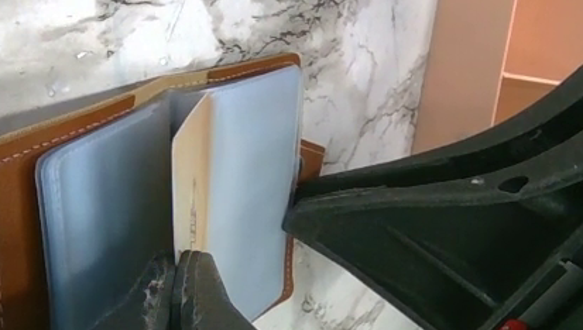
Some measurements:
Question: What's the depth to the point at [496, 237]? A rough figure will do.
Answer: Roughly 21 centimetres

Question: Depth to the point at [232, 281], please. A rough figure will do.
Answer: Roughly 21 centimetres

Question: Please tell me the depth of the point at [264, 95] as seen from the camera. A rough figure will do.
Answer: Roughly 20 centimetres

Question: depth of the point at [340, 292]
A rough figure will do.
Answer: Roughly 32 centimetres

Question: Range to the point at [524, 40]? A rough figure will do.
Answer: Roughly 40 centimetres

